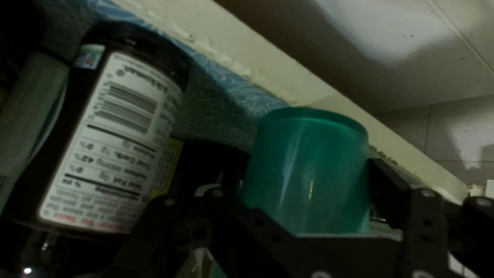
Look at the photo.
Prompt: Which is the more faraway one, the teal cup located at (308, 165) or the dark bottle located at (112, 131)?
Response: The teal cup sits farther back.

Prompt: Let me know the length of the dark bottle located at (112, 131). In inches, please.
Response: Somewhere around 3.0 in.

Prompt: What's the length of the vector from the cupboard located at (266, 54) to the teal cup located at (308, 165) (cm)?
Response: Best guess: 5.7 cm.

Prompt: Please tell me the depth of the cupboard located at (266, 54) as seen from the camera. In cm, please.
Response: Its depth is about 13.3 cm.

